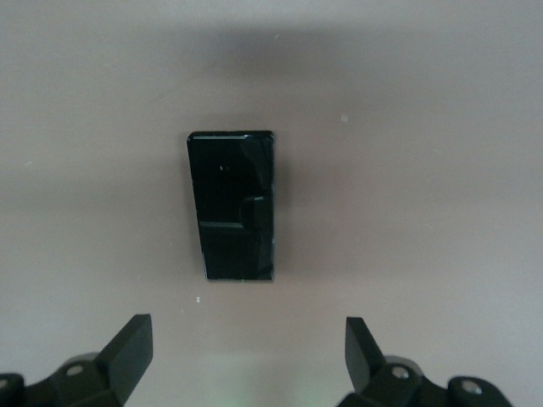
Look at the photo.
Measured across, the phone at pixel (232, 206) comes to 7.1 cm.
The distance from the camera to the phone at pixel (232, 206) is 30.0 cm.
